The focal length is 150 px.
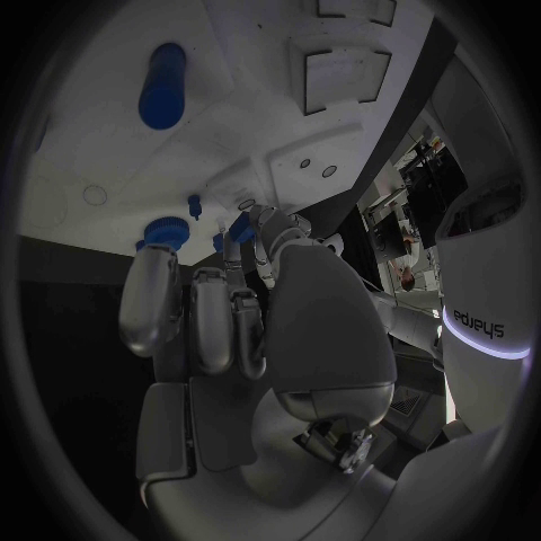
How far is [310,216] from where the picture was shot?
1.166 ft

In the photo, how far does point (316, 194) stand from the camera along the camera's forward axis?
243 mm

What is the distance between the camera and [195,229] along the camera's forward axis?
0.691 ft

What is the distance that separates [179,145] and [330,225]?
52.2cm

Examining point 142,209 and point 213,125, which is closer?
point 213,125

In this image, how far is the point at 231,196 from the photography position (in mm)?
165

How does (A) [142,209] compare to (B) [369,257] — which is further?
(B) [369,257]

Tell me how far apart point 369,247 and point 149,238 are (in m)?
1.67

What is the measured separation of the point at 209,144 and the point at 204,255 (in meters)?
0.24

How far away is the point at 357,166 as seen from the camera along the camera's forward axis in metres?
0.19

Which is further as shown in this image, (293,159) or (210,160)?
(293,159)

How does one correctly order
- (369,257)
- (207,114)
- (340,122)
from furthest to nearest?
(369,257), (340,122), (207,114)

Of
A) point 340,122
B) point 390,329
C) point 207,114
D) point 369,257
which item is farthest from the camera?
point 369,257

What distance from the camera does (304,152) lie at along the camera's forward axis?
5.44 inches

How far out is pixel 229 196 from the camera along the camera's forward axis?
0.16 metres

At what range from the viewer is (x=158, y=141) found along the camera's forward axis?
67mm

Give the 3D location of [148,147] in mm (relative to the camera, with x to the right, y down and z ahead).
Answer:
(-74, -62, 65)

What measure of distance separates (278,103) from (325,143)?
6.8cm

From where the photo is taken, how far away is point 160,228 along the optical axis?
14.9cm

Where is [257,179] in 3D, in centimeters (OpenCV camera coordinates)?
(-1.0, -8.0, 15.6)

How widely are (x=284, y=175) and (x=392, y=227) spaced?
1550mm

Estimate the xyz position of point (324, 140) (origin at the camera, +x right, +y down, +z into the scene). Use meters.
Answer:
(0.059, -0.107, 0.128)

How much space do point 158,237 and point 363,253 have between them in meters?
1.64
